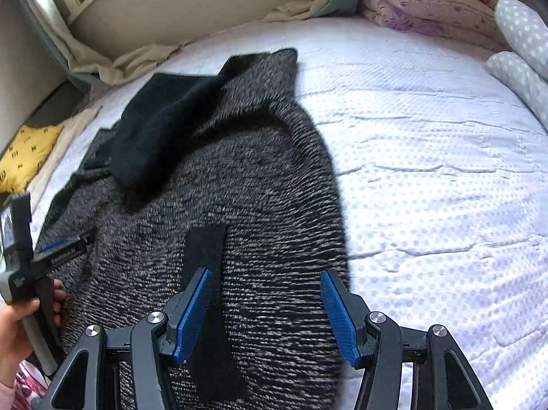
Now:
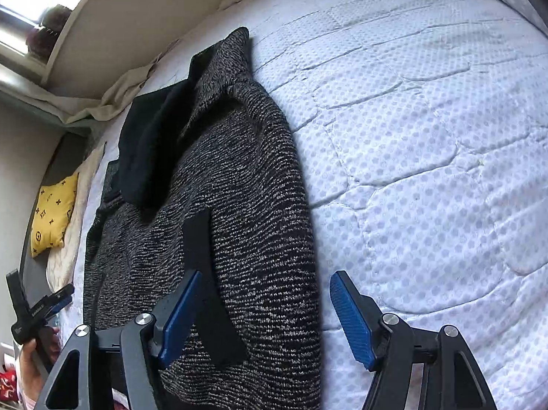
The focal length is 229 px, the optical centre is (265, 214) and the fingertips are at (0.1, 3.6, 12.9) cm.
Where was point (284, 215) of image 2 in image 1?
[328, 267]
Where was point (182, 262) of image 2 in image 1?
[179, 275]
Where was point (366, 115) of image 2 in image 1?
[409, 186]
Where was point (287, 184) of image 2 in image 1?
[333, 232]
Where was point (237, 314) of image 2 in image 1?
[244, 350]
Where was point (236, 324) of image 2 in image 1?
[239, 360]
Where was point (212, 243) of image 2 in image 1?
[224, 264]
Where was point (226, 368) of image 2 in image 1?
[212, 402]
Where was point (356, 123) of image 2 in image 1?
[400, 190]
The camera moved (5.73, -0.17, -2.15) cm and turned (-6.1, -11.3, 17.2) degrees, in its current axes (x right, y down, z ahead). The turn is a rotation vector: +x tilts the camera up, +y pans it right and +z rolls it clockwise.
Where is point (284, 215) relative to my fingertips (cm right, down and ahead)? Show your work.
In image 1: (328, 267)
Lens distortion: small
Corrected for the turn = (328, 267) rotated by (6.1, 11.3, -17.2) degrees = (389, 216)
Shift in x = 389 - 284 = 105 px
Pixels from centre = 389 - 265 = 124 px
Depth = (focal length · move right - pixels from centre · move ahead) / shift = (229 · 5.73 - 124 · (-2.15)) / 105 = (1312.17 - (-266.6)) / 105 = 1578.77 / 105 = 15.0 cm
Right of the camera = (x - centre x) · depth / focal length = (284 - 265) · 15.0 / 229 = 1.2 cm
Down from the camera = (y - centre y) · depth / focal length = (215 - 214) · 15.0 / 229 = 0.1 cm
Offset = (right, down, depth) - fingertips = (1.2, 0.1, 15.0) - (0.1, 3.6, 12.9) = (1.1, -3.5, 2.1) cm
Would closing now pinch that exact spot? no
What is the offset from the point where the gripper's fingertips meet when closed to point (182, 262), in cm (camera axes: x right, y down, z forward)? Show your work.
In image 1: (179, 275)
Lens distortion: small
Corrected for the turn = (179, 275) rotated by (6.1, 11.3, -17.2) degrees = (245, 262)
Shift in x = 245 - 182 = 63 px
Pixels from centre = 245 - 265 = -20 px
Depth = (focal length · move right - pixels from centre · move ahead) / shift = (229 · 5.73 - (-20) · (-2.15)) / 63 = (1312.17 - 43) / 63 = 1269.17 / 63 = 20.1 cm
Right of the camera ≈ -7.7 cm
Down from the camera ≈ 4.5 cm
Offset = (right, down, depth) - fingertips = (-7.7, 4.5, 20.1) - (0.1, 3.6, 12.9) = (-7.8, 0.9, 7.2) cm
Would closing now pinch that exact spot? no
